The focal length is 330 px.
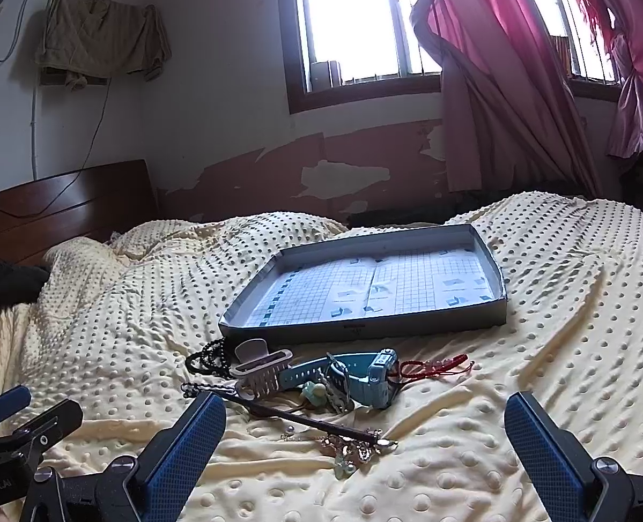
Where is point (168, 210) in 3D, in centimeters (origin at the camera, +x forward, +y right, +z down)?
(169.6, -86.1, -30.0)

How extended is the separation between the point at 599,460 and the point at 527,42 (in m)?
1.331

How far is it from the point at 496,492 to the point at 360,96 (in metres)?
1.389

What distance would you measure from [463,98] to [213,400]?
1316 millimetres

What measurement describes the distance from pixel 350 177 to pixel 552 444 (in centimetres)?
136.2

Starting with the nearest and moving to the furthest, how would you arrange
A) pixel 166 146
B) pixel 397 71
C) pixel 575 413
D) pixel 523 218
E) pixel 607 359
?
pixel 575 413 < pixel 607 359 < pixel 523 218 < pixel 397 71 < pixel 166 146

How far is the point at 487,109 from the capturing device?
105.7 centimetres

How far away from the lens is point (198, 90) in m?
1.444

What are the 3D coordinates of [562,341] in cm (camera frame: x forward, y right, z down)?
(23.9, 22.3, 7.0)

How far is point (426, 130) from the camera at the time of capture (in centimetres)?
120.7

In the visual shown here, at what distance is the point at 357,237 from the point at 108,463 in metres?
0.494

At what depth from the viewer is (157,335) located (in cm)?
39.5

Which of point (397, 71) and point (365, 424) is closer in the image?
point (365, 424)

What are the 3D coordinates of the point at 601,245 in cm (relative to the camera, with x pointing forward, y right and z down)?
(37.9, 43.3, -4.1)

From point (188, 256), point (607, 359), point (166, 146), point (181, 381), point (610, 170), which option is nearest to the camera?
point (607, 359)

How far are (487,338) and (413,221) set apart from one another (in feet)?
2.832

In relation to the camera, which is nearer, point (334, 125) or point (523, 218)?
point (523, 218)

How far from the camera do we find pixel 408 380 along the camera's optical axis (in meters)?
0.270

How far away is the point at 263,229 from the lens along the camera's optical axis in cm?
74.3

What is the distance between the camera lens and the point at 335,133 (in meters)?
1.327

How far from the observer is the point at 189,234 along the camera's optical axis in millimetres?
899

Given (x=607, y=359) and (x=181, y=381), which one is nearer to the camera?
(x=607, y=359)

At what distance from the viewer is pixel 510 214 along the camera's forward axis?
1.833 ft
